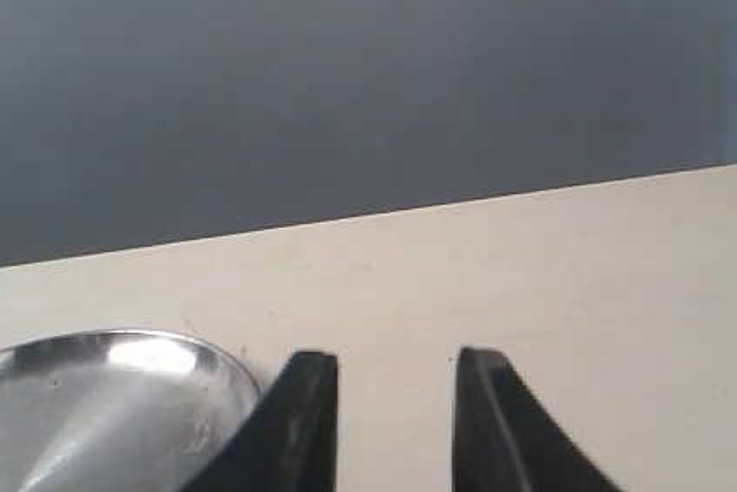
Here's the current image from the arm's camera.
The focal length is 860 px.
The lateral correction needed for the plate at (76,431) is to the left.
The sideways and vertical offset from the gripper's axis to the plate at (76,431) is 175mm left and 224mm down.
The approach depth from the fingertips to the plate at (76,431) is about 301mm.
